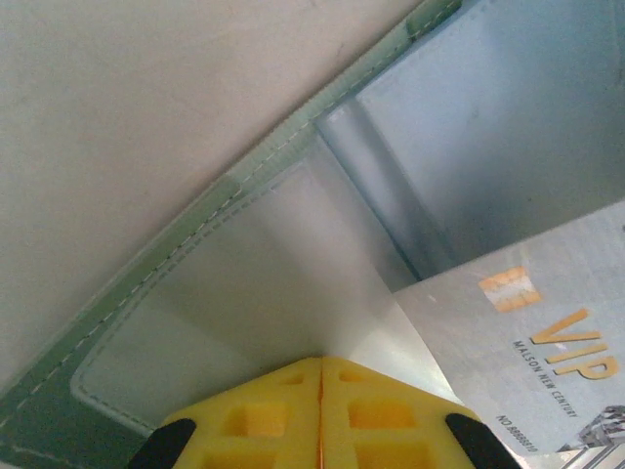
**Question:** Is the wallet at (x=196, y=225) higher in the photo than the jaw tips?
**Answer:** yes

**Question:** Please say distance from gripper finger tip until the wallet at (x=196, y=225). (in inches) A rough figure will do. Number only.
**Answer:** 2

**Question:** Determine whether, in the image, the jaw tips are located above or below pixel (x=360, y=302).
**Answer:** below

